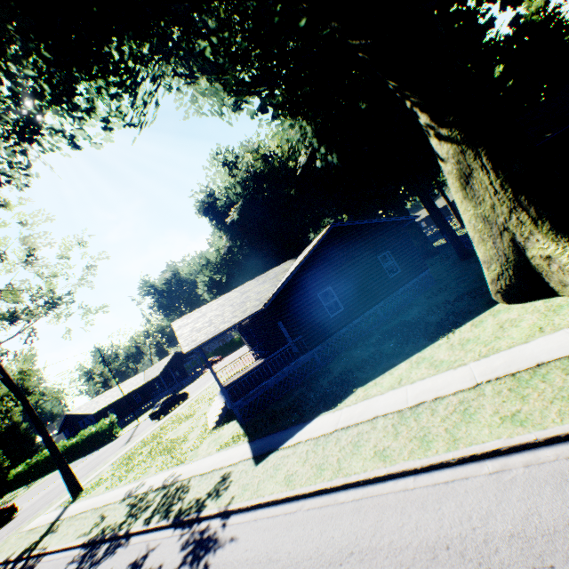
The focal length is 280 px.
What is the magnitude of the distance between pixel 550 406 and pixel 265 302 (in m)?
11.8

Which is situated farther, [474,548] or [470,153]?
[470,153]

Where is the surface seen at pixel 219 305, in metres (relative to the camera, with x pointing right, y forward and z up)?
(-4.17, 18.17, -1.33)

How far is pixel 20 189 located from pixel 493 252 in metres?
26.6

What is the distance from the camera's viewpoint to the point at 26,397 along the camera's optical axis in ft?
64.7

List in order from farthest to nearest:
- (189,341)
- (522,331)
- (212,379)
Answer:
1. (212,379)
2. (189,341)
3. (522,331)

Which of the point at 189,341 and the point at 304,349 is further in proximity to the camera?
the point at 304,349

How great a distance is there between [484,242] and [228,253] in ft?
81.6

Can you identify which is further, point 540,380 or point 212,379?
point 212,379

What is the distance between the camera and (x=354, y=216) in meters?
37.6

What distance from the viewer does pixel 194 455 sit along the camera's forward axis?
13.7 m

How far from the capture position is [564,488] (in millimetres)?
3896

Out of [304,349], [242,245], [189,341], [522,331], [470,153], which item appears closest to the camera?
[522,331]

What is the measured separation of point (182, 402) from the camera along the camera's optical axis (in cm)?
3347

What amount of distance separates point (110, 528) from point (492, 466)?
13367mm

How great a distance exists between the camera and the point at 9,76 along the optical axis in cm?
1159

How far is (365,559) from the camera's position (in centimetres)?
449

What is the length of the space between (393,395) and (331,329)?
7.84 metres

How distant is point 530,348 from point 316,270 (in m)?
10.9

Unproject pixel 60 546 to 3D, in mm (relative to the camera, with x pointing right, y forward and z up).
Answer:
(-9444, 12016, -11058)

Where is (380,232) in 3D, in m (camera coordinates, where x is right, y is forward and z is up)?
(6.30, 18.75, 3.43)

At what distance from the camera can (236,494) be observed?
321 inches

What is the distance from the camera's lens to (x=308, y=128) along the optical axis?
17297mm
